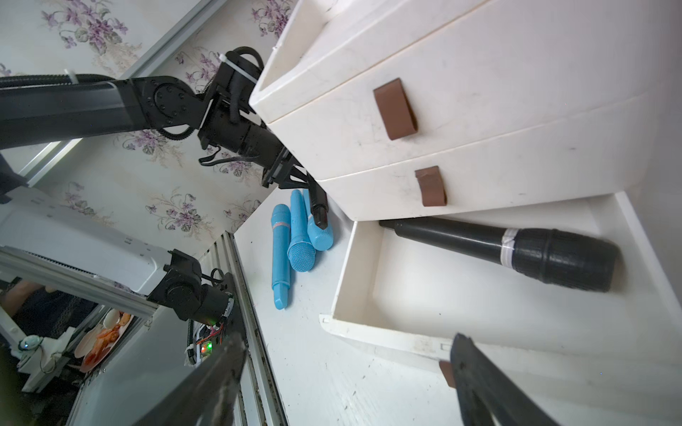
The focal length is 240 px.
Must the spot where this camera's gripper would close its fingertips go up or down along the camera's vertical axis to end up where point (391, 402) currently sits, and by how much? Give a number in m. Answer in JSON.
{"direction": "down", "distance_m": 0.131}

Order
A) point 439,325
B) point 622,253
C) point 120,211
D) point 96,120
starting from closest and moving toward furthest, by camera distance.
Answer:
point 622,253 < point 439,325 < point 96,120 < point 120,211

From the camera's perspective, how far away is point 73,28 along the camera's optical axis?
481 mm

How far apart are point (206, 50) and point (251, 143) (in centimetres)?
39.8

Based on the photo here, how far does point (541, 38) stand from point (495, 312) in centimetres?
21.3

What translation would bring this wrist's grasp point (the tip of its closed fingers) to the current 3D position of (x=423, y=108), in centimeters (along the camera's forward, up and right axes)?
(6.9, 11.7, 5.4)

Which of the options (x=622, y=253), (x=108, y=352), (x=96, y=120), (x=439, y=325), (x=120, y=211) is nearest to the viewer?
(x=622, y=253)

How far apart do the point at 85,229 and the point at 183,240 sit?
387 mm

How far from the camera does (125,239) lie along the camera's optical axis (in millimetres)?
362

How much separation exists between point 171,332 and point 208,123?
0.489 m

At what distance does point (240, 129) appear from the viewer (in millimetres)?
370

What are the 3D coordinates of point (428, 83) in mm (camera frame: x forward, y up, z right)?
(151, 75, 54)

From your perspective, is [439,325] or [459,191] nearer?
[459,191]

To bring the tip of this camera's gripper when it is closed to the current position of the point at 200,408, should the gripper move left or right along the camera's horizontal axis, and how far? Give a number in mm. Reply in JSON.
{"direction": "left", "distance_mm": 44}

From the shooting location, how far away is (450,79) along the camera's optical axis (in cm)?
14.5

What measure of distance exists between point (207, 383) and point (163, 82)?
0.362 m

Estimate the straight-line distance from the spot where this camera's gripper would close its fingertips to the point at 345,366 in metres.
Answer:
0.234

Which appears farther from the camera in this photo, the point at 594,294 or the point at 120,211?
the point at 120,211

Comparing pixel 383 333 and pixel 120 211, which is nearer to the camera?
pixel 383 333

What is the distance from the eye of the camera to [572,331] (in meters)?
0.198

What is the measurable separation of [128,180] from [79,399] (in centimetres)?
57.3

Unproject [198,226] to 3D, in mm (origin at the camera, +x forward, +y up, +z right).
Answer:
(701, -41, -425)

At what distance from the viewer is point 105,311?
0.864 meters

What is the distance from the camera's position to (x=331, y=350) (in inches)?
12.36

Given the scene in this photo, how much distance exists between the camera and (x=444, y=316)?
256mm

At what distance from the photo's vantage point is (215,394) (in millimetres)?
80

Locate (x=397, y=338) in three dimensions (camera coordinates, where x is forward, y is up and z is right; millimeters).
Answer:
(203, -100, 46)
